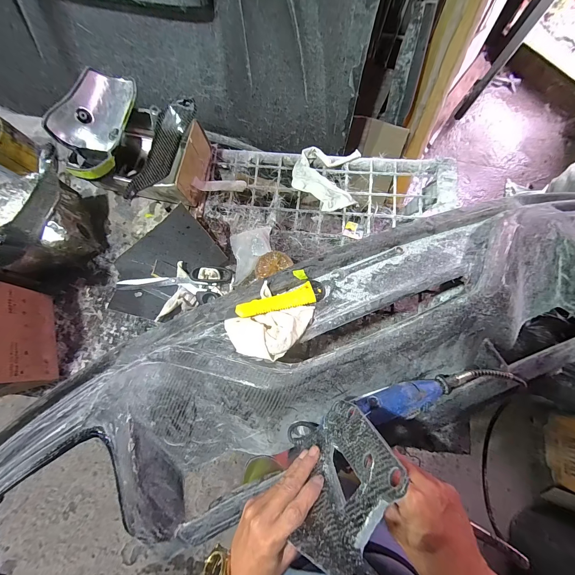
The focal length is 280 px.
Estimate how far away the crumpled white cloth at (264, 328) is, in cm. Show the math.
Opposite edges: (310, 305), (259, 359)
True size across the view ≈ 11.5 cm
Apparent size = √((310 - 259)² + (359 - 305)²) = 74 px
Distance = focal length · true size / apparent size = 280 · 11.5 / 74 = 43.5 cm
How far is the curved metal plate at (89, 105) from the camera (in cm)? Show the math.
Opposite edges: (101, 73), (71, 149)
True size across the view ≈ 16.3 cm
Apparent size = √((101 - 71)² + (149 - 73)²) = 82 px
Distance = focal length · true size / apparent size = 280 · 16.3 / 82 = 55.7 cm
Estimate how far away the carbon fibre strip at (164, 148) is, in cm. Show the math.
Opposite edges: (177, 99), (134, 197)
True size across the view ≈ 21.3 cm
Apparent size = √((177 - 134)² + (197 - 99)²) = 107 px
Distance = focal length · true size / apparent size = 280 · 21.3 / 107 = 55.7 cm
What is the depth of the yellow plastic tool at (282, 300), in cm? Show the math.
Opposite edges: (238, 316), (324, 288)
True size across the view ≈ 14.9 cm
Apparent size = √((324 - 238)² + (316 - 288)²) = 90 px
Distance = focal length · true size / apparent size = 280 · 14.9 / 90 = 46.4 cm
